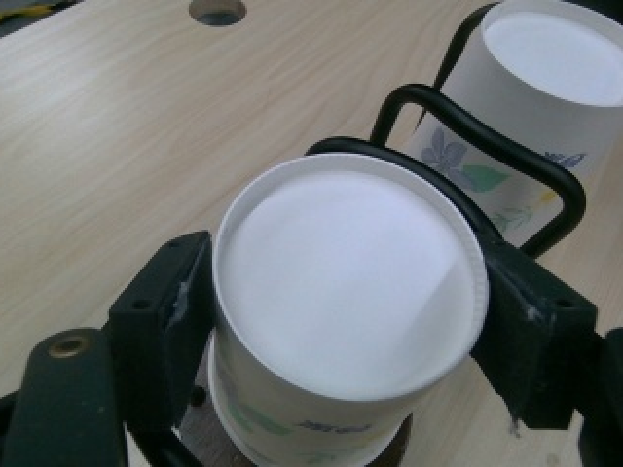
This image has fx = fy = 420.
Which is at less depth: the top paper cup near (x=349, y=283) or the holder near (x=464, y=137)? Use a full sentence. Of the top paper cup near (x=349, y=283) and the holder near (x=464, y=137), nearest the camera position is the top paper cup.
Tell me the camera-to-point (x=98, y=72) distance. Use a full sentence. The z-distance from the camera to point (x=98, y=72) is 30.1 centimeters.
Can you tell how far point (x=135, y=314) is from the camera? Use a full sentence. The estimated depth of point (x=135, y=314) from the camera is 6.7 centimeters.
